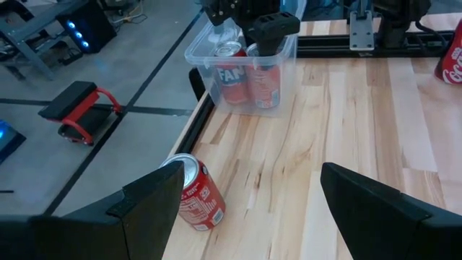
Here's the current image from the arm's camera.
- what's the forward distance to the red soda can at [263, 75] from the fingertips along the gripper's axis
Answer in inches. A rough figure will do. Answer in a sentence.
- Measured along the approach axis, the fingertips are short of the red soda can at [263, 75] by 12 in.
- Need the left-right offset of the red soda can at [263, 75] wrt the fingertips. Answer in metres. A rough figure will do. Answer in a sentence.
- The left/right gap between the gripper fingers and the red soda can at [263, 75] measures 0.04 m right.
